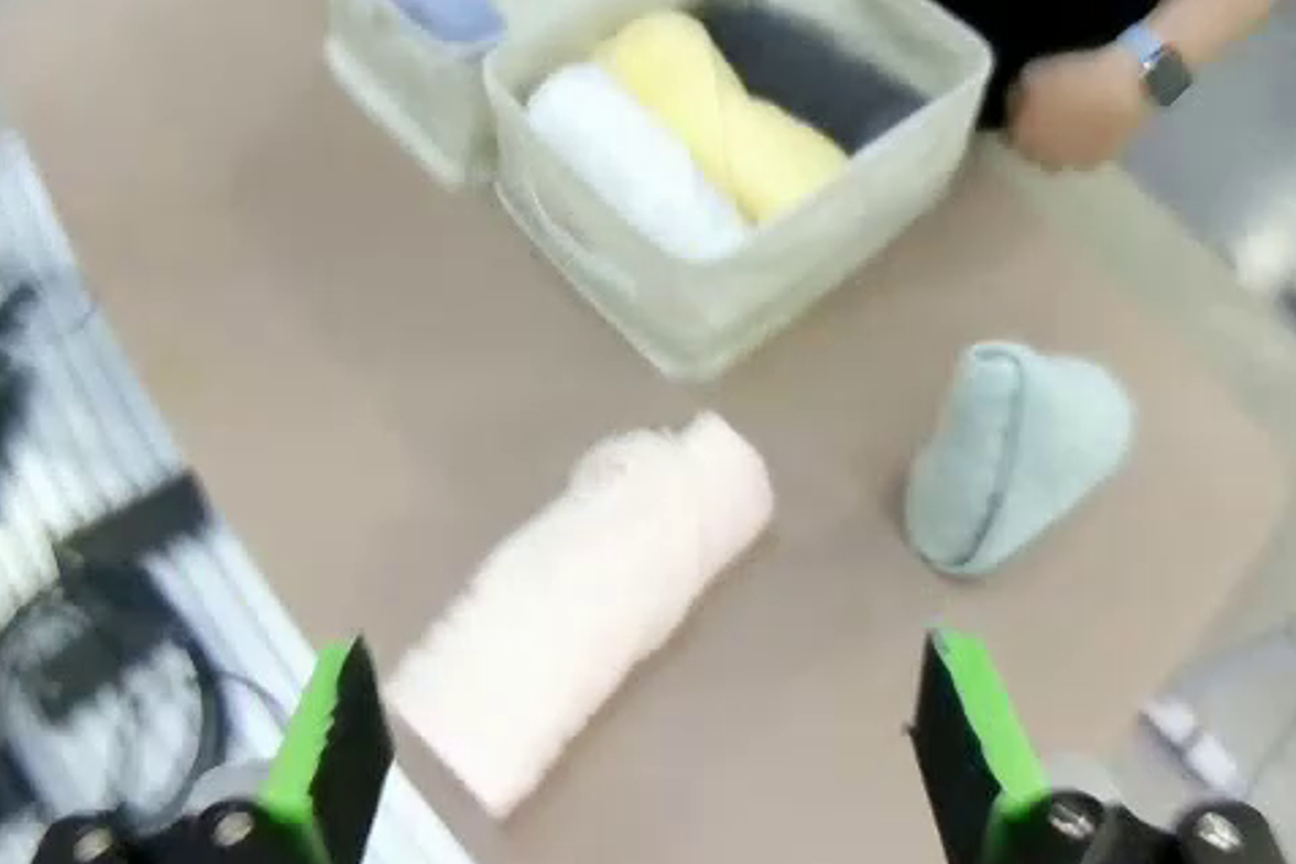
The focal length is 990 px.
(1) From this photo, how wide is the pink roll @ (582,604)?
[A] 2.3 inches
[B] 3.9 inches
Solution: [B]
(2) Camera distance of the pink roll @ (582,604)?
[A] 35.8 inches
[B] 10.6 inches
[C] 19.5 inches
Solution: [C]
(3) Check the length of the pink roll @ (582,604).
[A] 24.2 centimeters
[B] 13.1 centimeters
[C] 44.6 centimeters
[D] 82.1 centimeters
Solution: [A]
